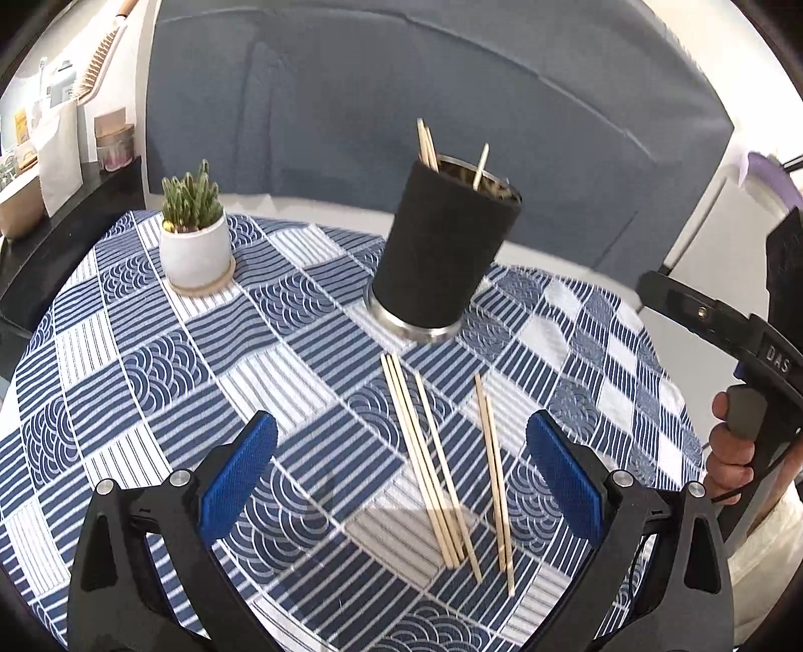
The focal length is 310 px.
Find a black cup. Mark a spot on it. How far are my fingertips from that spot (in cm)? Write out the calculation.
Where the fingertips would meet: at (399, 406), depth ≈ 13.1 cm
Black cup: at (450, 229), depth ≈ 23.5 cm
Ahead = object depth - fingertip depth = 23.5 - 13.1 = 10.4 cm
Right of the fingertips ≈ 4.0 cm
Down from the fingertips ≈ -11.2 cm
Straight-line distance = √(ahead² + right² + down²) = √(10.4² + 4.0² + (-11.2)²) = 15.8 cm
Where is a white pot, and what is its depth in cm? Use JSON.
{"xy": [196, 259], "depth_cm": 23.4}
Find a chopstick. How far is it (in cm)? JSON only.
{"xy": [439, 528], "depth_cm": 19.0}
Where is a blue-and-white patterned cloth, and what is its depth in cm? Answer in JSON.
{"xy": [327, 576], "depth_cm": 14.6}
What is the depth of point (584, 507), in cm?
6.3
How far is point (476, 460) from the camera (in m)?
0.24
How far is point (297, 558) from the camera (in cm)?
14.9
